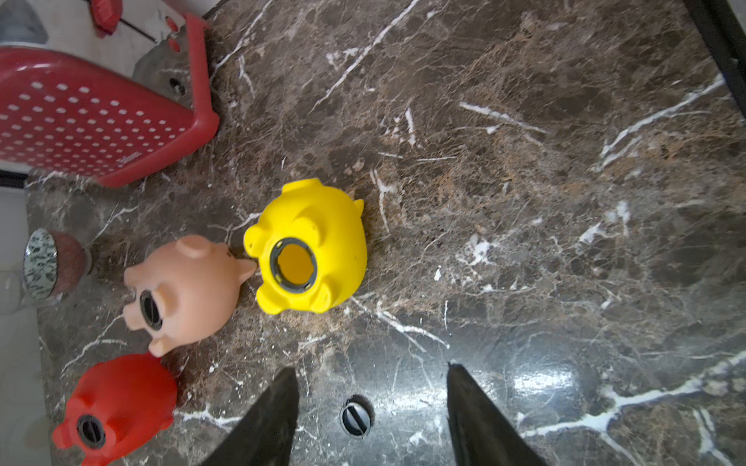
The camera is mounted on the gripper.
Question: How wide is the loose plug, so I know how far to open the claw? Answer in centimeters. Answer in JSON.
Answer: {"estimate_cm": 3.9}

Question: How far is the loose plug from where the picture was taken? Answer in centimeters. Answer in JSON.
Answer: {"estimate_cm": 29.6}

